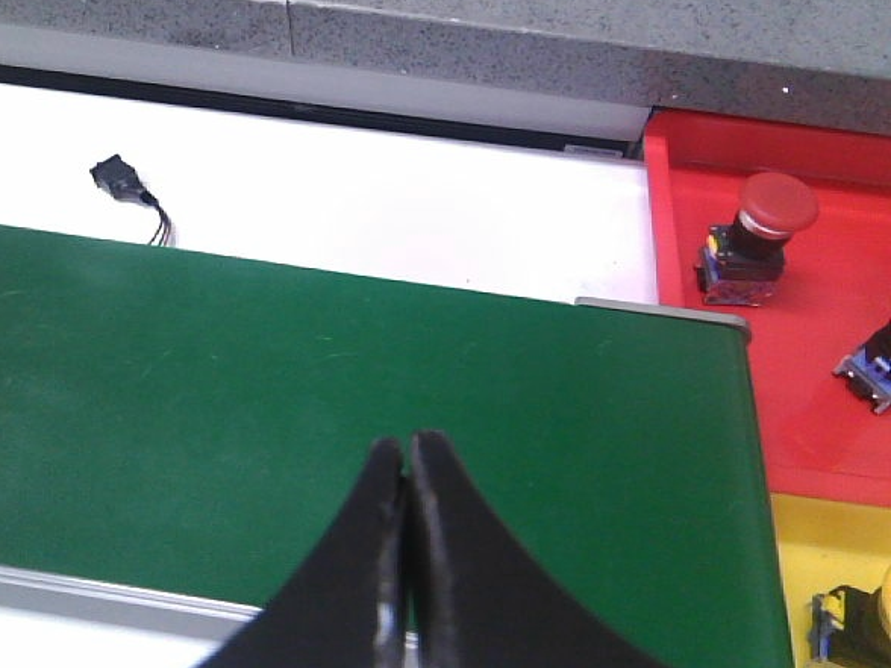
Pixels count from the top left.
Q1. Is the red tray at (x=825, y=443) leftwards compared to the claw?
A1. Nope

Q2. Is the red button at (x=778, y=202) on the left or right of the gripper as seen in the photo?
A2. Right

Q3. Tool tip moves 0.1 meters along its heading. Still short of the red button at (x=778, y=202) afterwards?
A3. Yep

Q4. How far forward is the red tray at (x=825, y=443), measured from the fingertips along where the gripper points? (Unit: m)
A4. 0.214 meters

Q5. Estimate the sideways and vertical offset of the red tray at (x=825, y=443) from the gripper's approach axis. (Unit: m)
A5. Right by 0.204 meters, then down by 0.127 meters

